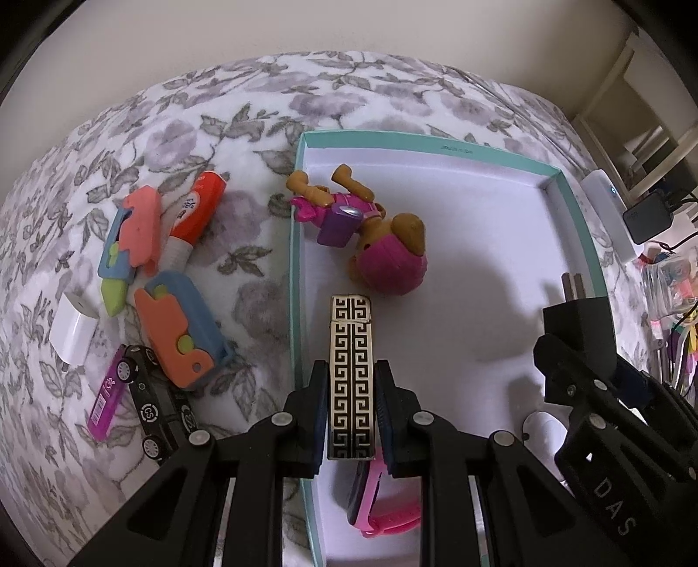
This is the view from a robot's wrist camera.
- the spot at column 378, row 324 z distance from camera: 15 centimetres
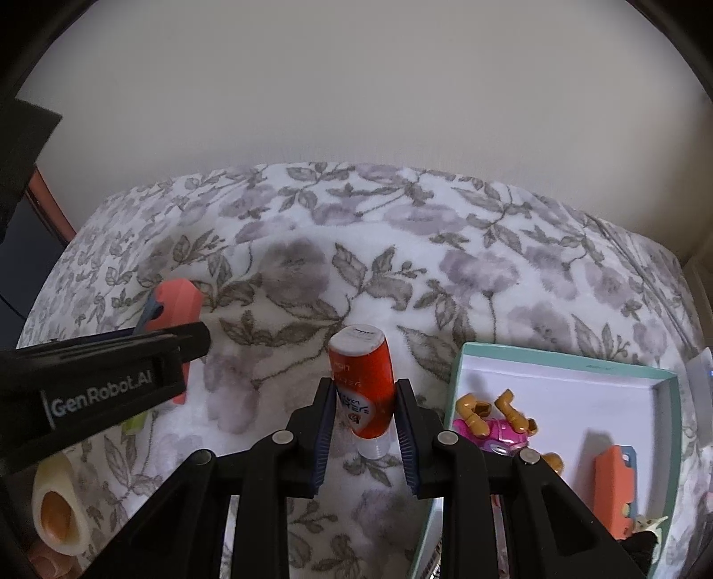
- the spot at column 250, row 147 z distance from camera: 34 centimetres
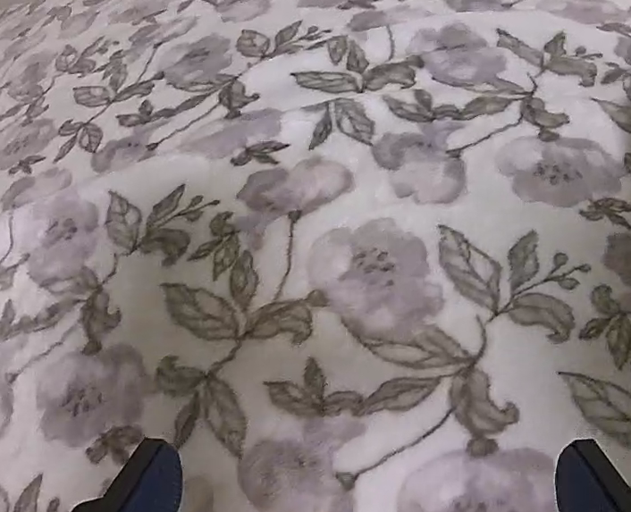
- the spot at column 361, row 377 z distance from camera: 25 centimetres
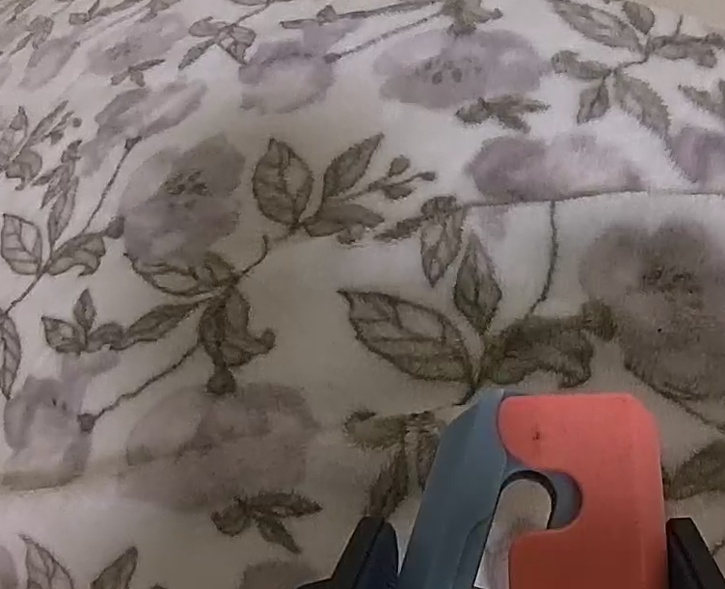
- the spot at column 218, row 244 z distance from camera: 24 centimetres
